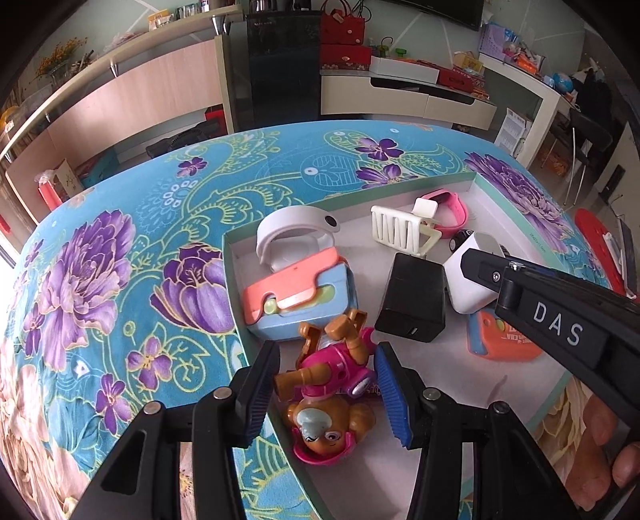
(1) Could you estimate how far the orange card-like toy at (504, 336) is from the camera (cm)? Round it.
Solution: 14
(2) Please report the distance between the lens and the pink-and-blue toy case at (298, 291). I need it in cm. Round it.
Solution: 14
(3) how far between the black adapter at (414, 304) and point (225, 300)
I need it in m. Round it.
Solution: 0.14
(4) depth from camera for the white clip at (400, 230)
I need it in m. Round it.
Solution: 0.18
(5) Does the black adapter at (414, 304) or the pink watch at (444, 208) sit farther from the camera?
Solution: pink watch
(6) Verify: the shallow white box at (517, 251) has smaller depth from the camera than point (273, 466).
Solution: No
